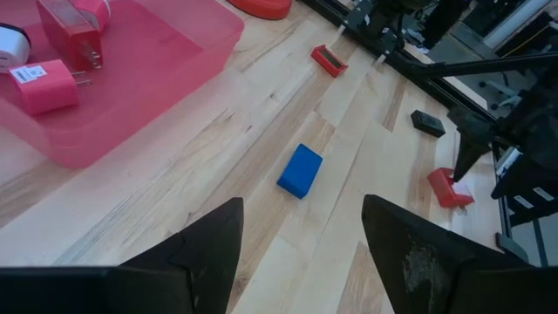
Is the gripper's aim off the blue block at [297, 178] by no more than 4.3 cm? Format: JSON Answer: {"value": false}
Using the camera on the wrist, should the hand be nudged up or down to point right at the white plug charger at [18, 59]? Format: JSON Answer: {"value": "up"}
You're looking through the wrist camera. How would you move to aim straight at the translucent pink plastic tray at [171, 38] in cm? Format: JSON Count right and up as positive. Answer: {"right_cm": -16.2, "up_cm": 8.0}
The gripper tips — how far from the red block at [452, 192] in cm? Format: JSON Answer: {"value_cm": 40.3}
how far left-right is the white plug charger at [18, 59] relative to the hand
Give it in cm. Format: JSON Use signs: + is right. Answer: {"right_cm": -25.1}
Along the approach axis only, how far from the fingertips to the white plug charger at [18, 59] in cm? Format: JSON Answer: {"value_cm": 17.4}
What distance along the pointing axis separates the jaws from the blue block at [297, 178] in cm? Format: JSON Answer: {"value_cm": 19.9}
